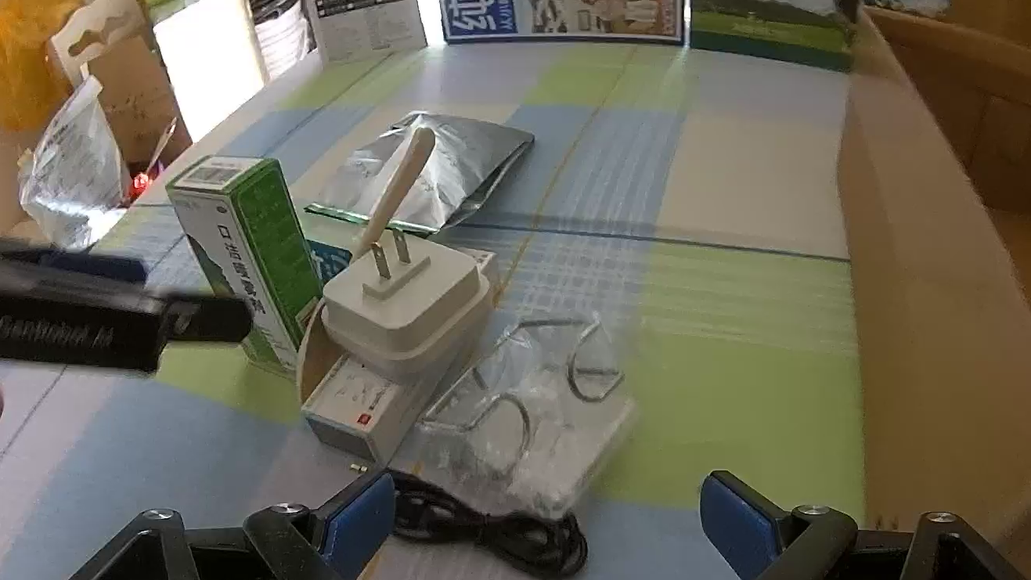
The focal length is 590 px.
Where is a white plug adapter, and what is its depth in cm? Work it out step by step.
Position in the image: (408, 300)
Edge pixels: (350, 352), (463, 252)
Size in the image = sqrt((463 - 350)^2 + (352 - 252)^2) = 151 px
Physical size: about 6.4 cm
Distance from the camera = focal length * physical size / size in the image = 590 * 6.4 / 151 = 25.0 cm
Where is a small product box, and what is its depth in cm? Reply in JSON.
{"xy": [234, 208], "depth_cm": 20.3}
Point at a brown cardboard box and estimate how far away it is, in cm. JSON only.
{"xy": [1008, 187], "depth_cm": 30.6}
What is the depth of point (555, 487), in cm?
20.6
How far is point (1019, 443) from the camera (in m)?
0.093
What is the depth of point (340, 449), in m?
0.242
